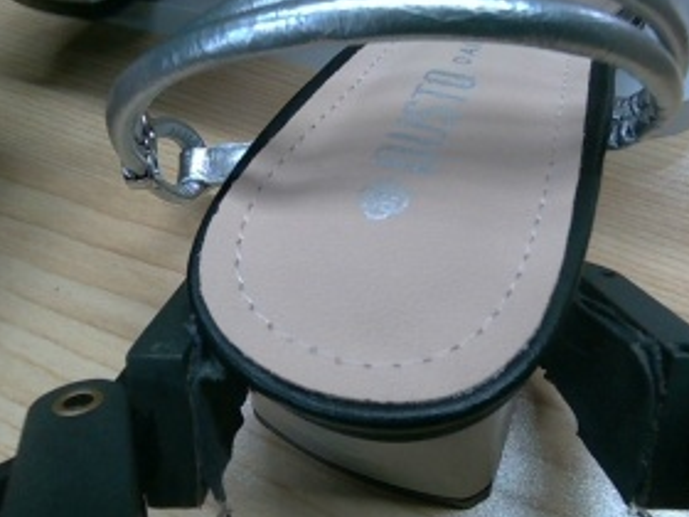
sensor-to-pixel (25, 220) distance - 15.2cm
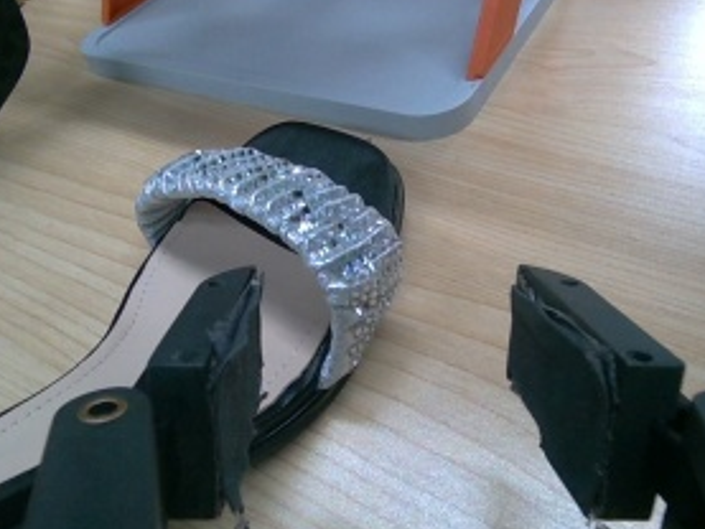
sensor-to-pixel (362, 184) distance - 18.9cm
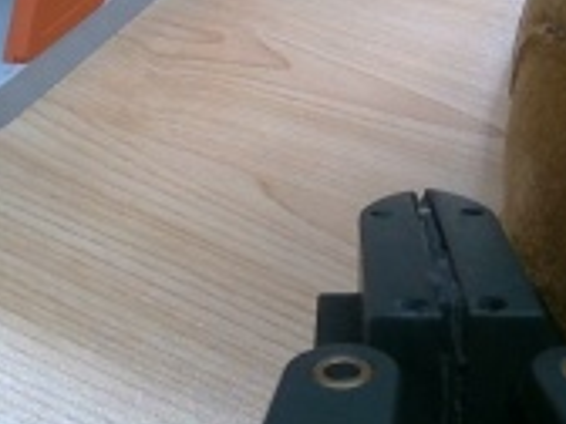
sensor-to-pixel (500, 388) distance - 7.7cm
